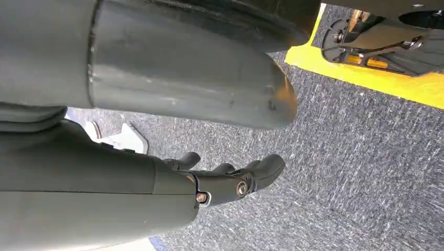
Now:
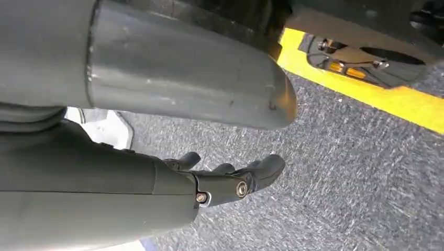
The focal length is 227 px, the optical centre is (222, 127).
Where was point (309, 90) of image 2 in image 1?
[327, 86]
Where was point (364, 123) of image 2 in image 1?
[391, 116]
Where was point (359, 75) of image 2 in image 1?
[381, 65]
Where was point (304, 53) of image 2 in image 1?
[319, 49]
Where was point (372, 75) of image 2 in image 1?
[395, 64]
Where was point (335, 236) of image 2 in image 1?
[369, 242]
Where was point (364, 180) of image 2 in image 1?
[397, 177]
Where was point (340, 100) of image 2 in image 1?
[361, 94]
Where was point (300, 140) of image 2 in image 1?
[321, 139]
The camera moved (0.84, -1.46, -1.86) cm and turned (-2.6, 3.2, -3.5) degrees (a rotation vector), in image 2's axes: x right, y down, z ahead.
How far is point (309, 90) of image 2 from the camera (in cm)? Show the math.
Match in image 1: (327, 86)
Lens distortion: small
Without the rotation = (327, 86) rotated by (2.6, -3.2, 3.5) degrees = (315, 82)
Parallax in y = 82 - 90 = -8 px, too small to triangulate
Depth by eye: about 55.9 cm
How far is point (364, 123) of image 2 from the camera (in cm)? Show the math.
Match in image 1: (391, 116)
Lens distortion: small
Without the rotation = (391, 116) rotated by (2.6, -3.2, 3.5) degrees = (373, 116)
Parallax in x = 373 - 364 = 9 px, too small to triangulate
Depth by eye: about 48.7 cm
